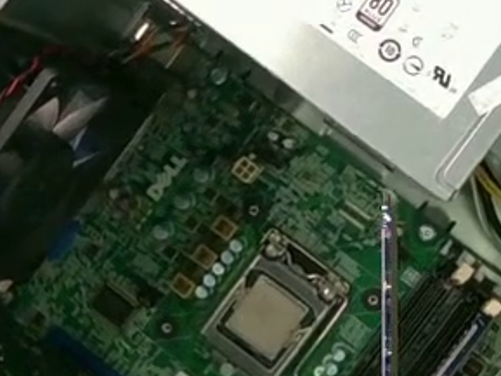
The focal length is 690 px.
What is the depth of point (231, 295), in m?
0.34
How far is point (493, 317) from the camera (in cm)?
32.2
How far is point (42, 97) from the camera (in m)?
0.21
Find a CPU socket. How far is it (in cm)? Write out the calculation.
Location: (286, 302)
Edge pixels: (238, 365), (314, 258)
Size in pixels = √((314 − 238)² + (365 − 258)²) = 131 px
Real size ≈ 6.6 cm
Distance from the camera = focal length × real size / size in pixels = 690 × 6.6 / 131 = 34.8 cm
